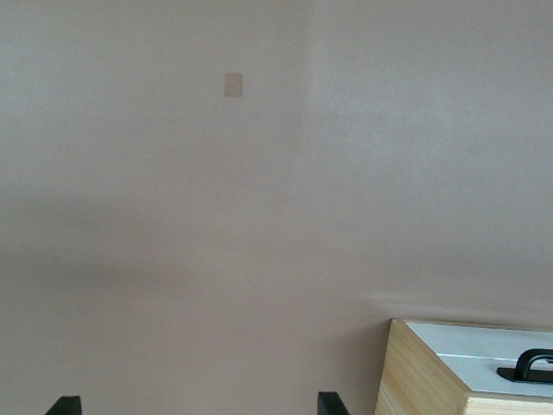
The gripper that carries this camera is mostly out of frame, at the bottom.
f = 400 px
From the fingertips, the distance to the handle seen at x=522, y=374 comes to 17.4 inches.
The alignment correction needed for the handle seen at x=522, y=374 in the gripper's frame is 13.3 inches to the right and 3.9 inches down.
